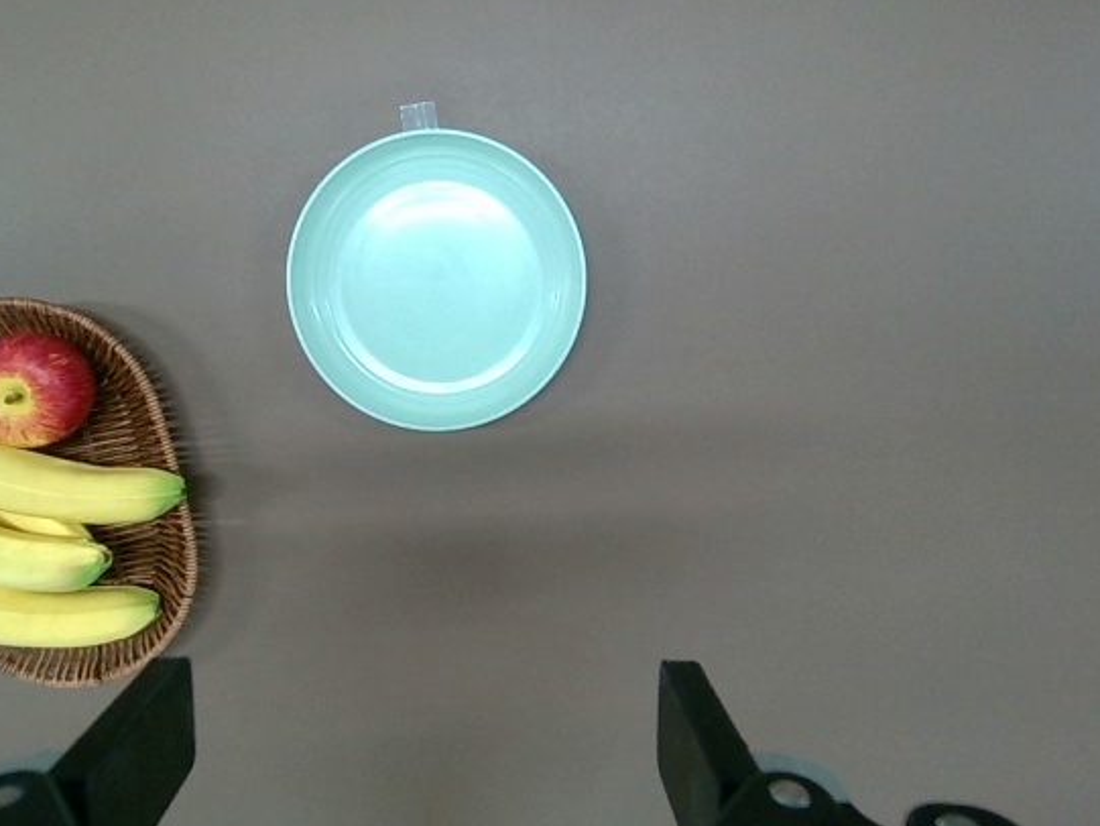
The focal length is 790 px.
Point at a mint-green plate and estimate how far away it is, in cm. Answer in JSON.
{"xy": [438, 253], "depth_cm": 53.6}
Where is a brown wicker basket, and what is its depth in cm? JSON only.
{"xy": [127, 432], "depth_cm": 55.4}
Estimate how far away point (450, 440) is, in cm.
55.9
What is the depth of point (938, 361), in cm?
53.7
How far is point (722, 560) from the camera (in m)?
0.563
